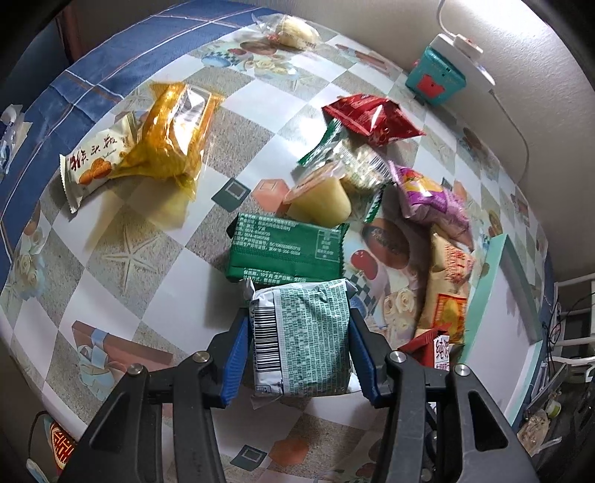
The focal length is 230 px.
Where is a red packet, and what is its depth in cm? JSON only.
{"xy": [376, 118], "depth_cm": 16.8}
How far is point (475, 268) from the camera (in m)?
0.21
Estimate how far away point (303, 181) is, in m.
0.16
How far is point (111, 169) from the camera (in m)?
0.12
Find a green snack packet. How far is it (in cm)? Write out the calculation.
Position in the image: (271, 250)
Edges: (231, 246), (341, 260)
Apparent span = √((341 - 231)² + (260 - 246)²) = 111 px
Physical span ≈ 6.8 cm
Depth = focal length × physical span / apparent span = 230 × 6.8 / 111 = 14.1 cm
